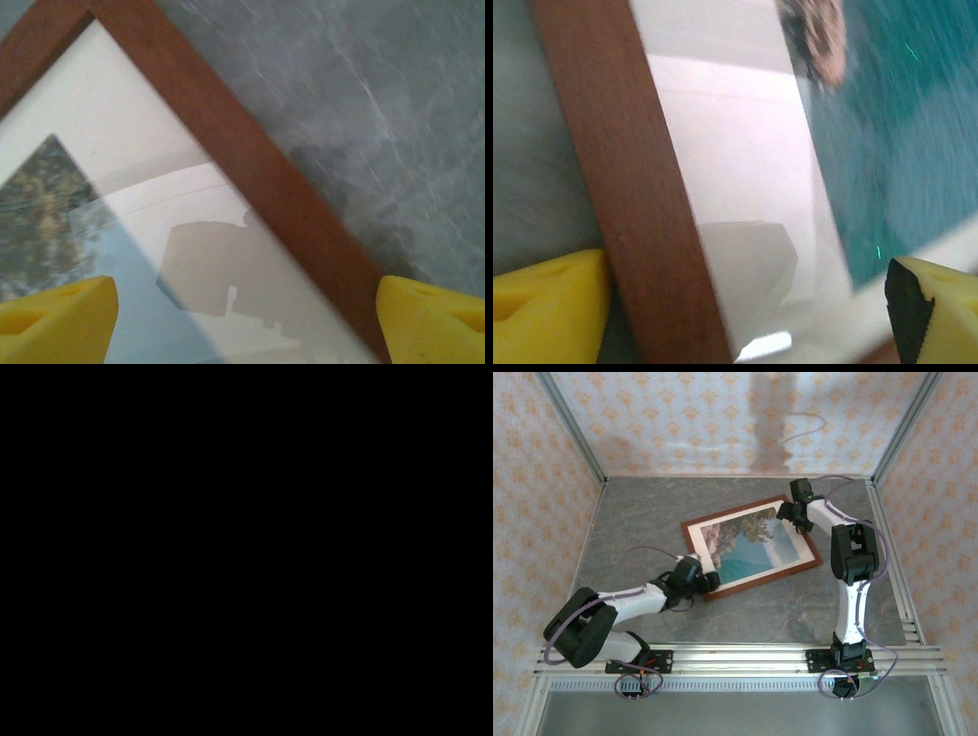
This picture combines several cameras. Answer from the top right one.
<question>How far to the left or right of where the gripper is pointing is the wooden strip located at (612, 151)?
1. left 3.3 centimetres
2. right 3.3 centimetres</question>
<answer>1</answer>
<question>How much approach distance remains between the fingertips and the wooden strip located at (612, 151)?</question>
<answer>0.6 centimetres</answer>
